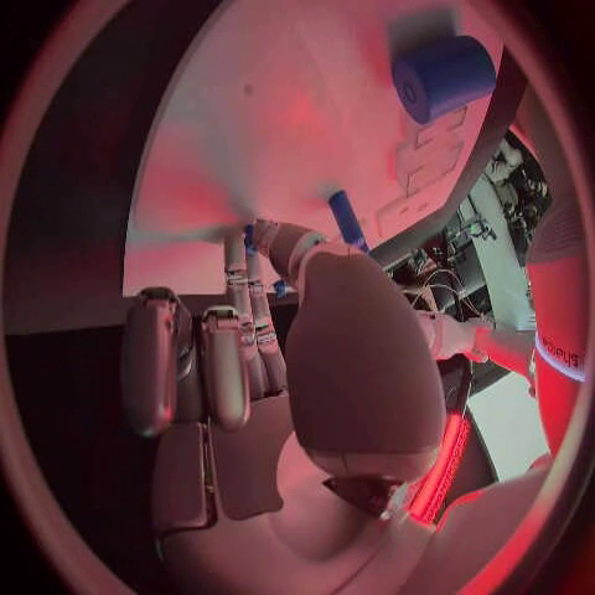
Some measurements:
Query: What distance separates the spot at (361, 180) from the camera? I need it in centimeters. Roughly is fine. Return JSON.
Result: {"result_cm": 13}
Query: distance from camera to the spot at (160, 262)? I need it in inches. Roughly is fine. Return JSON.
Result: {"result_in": 5}
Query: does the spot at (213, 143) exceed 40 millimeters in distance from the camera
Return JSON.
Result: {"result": true}
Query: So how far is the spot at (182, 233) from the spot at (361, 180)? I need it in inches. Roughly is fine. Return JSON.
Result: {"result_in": 6}
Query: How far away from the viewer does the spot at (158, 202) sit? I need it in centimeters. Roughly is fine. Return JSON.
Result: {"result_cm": 7}
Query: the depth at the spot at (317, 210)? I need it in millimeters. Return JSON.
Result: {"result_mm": 151}
